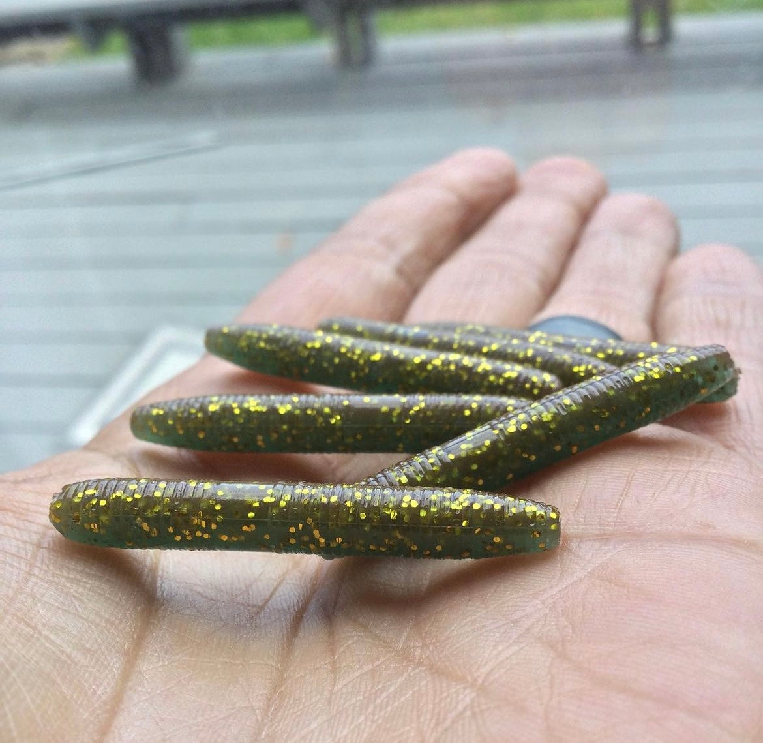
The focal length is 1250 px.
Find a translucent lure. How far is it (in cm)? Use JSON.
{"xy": [302, 517], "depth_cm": 16.9}
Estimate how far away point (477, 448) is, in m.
0.177
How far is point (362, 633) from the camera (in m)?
0.168
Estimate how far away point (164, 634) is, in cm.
17.0
